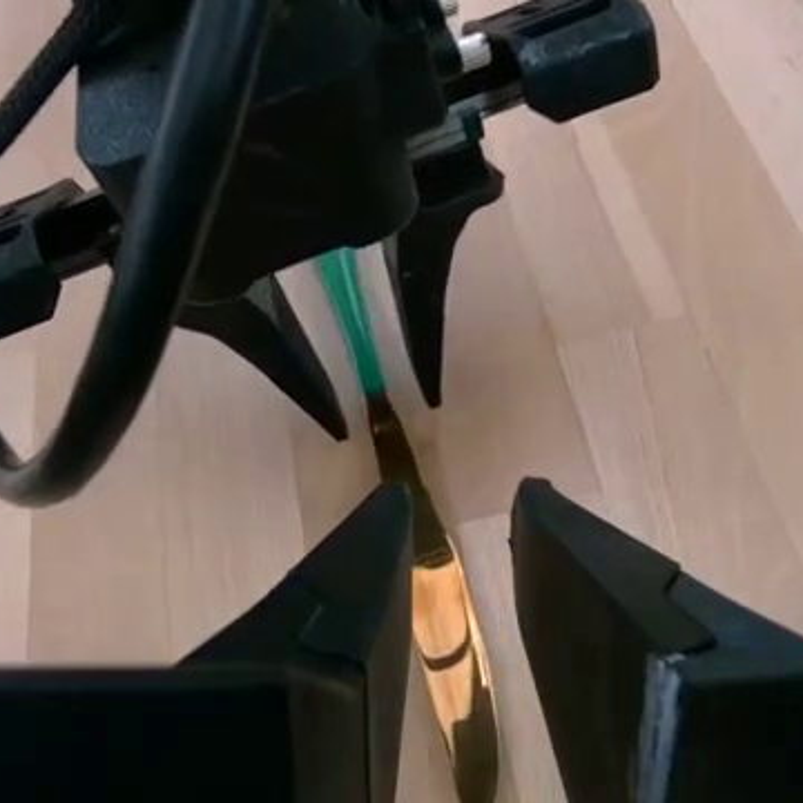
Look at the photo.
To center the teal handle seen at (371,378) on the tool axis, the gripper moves 0.7 inches to the left and 1.0 inches down.
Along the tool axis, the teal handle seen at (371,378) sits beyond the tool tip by 5.6 inches.
